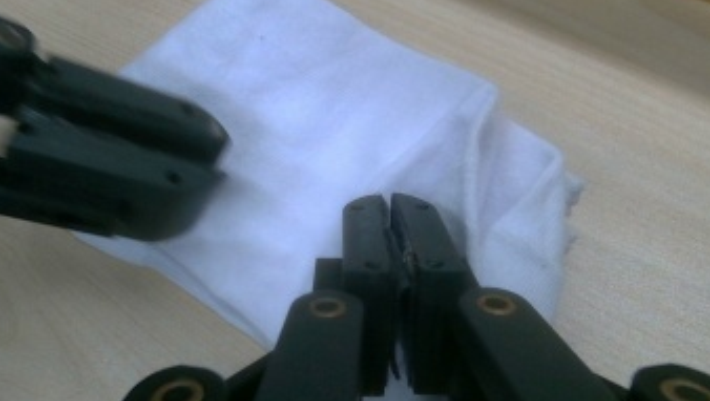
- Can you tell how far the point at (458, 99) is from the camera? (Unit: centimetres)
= 11.7
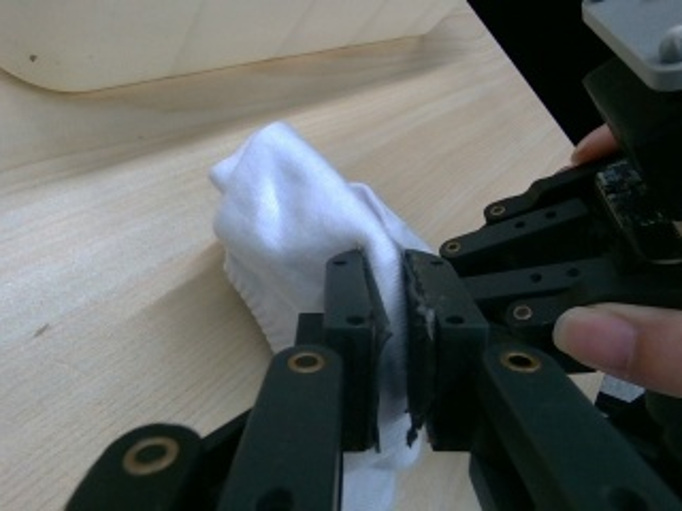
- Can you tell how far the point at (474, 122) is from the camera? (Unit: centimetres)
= 32.5
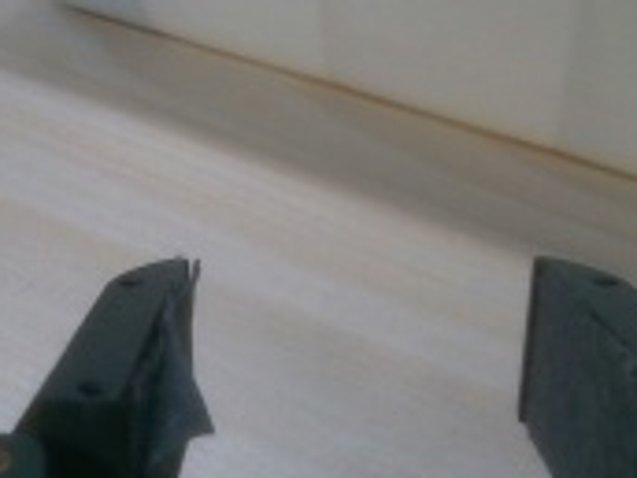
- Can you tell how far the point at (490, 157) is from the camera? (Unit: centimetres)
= 18.6
